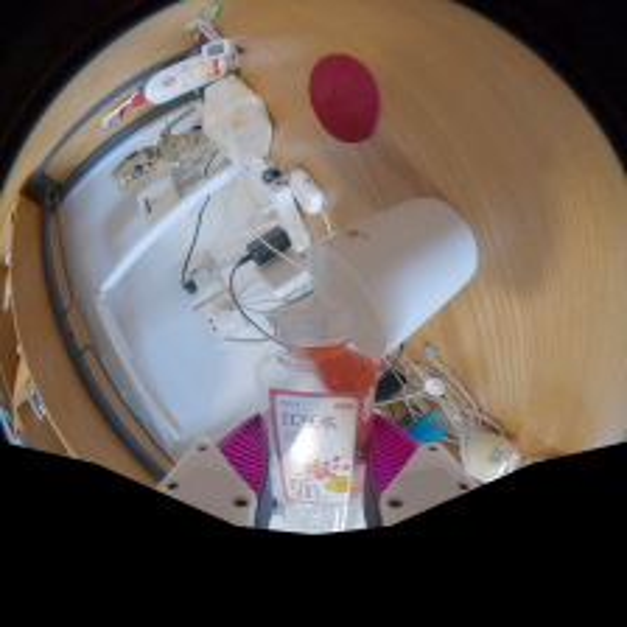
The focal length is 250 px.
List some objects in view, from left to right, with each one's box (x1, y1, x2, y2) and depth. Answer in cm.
small white box: [137, 174, 179, 227]; 36.0 cm
black power adapter: [246, 227, 291, 266]; 37.0 cm
small white box: [258, 252, 311, 300]; 35.6 cm
white computer mouse: [288, 168, 325, 216]; 26.3 cm
white cylindrical container: [305, 196, 479, 358]; 10.9 cm

